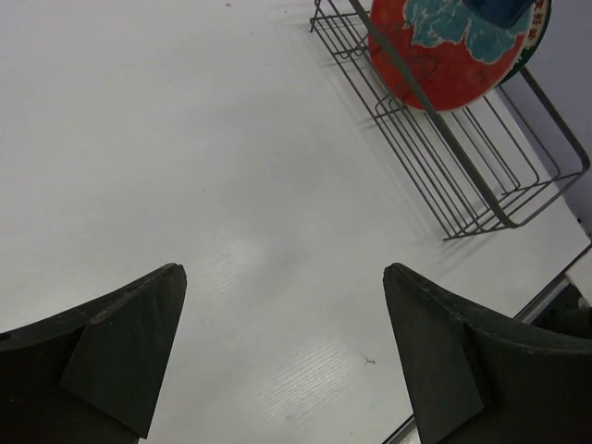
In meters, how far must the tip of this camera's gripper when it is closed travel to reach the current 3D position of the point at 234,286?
0.213

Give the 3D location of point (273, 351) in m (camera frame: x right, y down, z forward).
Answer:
(-0.024, 0.119, 0.345)

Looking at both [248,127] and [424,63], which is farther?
[424,63]

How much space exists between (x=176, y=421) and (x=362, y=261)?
0.247 m

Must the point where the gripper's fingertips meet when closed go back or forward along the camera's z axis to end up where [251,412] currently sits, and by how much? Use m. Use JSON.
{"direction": "forward", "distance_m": 0.169}

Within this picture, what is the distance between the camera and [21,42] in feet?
1.143

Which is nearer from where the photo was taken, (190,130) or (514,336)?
(514,336)

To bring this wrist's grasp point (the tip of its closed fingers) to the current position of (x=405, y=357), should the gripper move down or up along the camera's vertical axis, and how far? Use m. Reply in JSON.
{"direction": "down", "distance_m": 0.028}

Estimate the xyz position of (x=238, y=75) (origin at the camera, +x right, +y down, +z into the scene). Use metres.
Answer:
(-0.074, -0.186, 0.443)

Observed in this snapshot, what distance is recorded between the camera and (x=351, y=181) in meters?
0.458

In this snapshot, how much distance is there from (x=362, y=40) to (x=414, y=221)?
0.297 metres

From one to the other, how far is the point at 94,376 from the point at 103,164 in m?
0.308

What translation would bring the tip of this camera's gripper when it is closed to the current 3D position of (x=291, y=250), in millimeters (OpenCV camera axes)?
(-2, 8, 240)

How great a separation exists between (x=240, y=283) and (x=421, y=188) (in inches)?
11.63

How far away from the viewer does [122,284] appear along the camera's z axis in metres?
0.312

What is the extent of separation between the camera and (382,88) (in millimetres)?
547

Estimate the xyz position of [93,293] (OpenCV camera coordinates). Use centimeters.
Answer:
(-17.2, 5.6, 30.1)

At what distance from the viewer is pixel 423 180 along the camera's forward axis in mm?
513

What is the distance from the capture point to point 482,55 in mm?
436

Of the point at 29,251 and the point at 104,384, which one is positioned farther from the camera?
the point at 29,251

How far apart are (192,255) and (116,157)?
12.1 centimetres

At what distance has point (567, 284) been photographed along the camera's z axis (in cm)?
56.8

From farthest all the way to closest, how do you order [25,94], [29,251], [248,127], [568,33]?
[568,33]
[248,127]
[25,94]
[29,251]

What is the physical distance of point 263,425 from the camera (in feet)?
1.044

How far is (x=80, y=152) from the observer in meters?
0.335

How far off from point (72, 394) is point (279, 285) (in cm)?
29.9

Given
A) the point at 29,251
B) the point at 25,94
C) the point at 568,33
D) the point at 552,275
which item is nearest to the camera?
the point at 29,251
